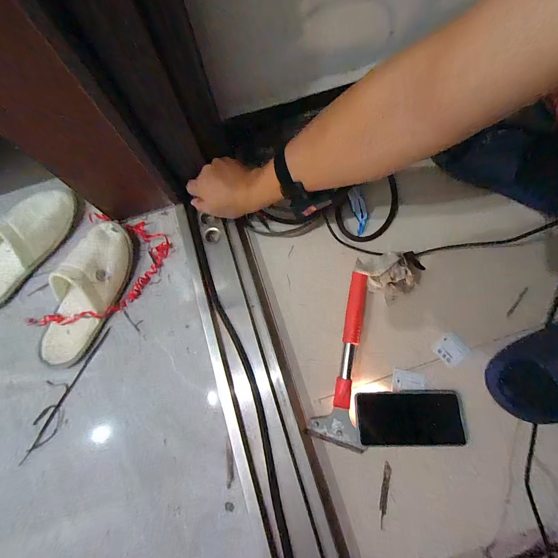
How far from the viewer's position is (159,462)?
0.44 metres

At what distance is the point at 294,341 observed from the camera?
49.9cm

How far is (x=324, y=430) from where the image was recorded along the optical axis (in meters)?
0.46

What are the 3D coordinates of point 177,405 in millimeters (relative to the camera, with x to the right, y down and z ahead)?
(-171, 213, 469)

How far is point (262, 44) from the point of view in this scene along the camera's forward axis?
0.48 metres

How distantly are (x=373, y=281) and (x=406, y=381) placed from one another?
18.0cm

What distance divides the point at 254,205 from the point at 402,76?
0.25m

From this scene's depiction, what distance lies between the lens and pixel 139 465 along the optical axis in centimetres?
43.9

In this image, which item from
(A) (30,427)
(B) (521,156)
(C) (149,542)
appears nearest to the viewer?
(C) (149,542)

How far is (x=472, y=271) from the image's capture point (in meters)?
0.57

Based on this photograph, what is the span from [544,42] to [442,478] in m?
0.60

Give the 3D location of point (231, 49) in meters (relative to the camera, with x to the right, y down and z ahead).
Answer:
(-0.081, -0.393, 0.476)

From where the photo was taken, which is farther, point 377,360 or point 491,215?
point 491,215

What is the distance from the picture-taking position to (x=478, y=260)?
1.892 feet

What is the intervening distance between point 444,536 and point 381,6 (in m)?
0.86

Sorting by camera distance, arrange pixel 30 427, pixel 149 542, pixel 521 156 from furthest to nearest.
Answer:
pixel 521 156
pixel 30 427
pixel 149 542

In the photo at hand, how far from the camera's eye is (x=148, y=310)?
51.4 centimetres

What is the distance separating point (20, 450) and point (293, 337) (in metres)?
0.48

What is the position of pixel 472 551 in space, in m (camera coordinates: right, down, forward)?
(0.284, 0.401, 0.409)

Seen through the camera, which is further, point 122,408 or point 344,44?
point 344,44

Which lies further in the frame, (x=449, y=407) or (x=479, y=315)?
(x=479, y=315)

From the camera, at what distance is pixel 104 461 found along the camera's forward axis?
1.461 ft

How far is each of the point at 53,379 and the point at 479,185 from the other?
34.90 inches
